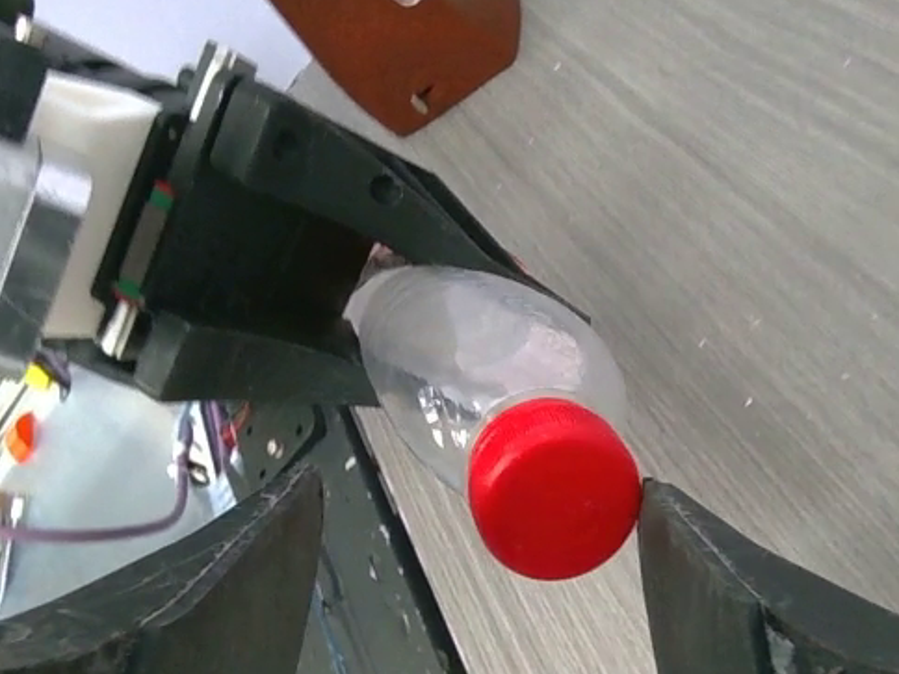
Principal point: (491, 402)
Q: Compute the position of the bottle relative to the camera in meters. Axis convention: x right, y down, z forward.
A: 0.001, -0.006, 0.181
